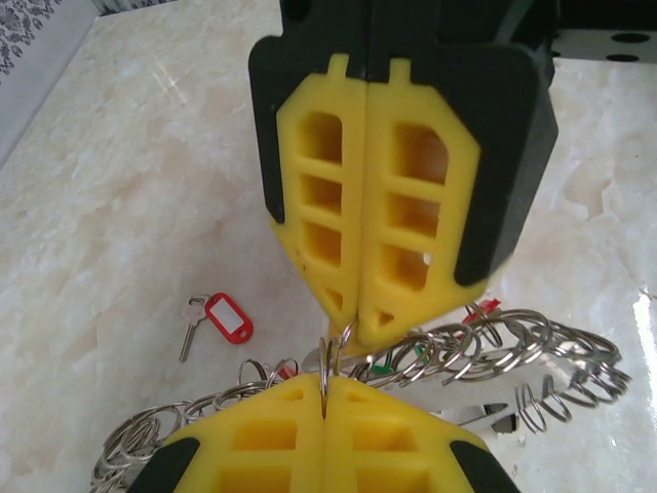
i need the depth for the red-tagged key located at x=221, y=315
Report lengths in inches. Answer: Approx. 12.2 in.
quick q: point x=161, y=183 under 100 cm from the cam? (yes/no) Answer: Yes.
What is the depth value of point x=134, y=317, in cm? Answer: Approx. 33.6 cm.
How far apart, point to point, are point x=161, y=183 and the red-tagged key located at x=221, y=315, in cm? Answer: Approx. 17.4 cm.
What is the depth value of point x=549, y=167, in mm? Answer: Approx. 294 mm.
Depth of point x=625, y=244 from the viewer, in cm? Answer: Approx. 25.4 cm.
